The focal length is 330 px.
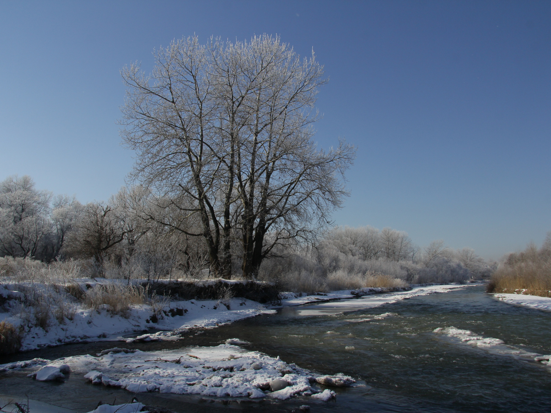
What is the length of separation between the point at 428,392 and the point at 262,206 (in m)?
13.0

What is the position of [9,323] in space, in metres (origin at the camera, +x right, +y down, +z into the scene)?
(-6.00, 2.63, 7.46)

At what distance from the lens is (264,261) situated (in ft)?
88.1

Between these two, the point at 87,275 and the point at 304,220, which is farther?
the point at 304,220

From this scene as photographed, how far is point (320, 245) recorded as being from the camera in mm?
19418

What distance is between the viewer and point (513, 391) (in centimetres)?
508

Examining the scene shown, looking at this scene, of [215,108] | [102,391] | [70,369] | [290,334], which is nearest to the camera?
[102,391]

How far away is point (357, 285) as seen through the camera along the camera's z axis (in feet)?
96.1

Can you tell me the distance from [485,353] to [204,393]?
5987 mm

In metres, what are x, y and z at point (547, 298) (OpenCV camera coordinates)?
(13.44, 4.58, 16.48)

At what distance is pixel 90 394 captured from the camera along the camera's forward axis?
4.76 metres

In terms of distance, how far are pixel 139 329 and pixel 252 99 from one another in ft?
41.7

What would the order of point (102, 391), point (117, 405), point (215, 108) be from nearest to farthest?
point (117, 405), point (102, 391), point (215, 108)

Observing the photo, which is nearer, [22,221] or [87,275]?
[87,275]

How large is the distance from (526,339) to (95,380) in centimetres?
966

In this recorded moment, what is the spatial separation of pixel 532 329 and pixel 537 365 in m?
4.26

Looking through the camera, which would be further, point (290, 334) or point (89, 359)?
point (290, 334)

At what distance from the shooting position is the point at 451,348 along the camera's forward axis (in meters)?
7.57

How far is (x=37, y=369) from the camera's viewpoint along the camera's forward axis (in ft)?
19.2

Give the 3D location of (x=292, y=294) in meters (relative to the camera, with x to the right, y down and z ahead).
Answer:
(1.13, 5.75, 21.61)

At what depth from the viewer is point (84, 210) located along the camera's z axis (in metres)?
33.2

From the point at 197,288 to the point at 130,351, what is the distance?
7123 millimetres

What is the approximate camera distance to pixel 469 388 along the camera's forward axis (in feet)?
17.0
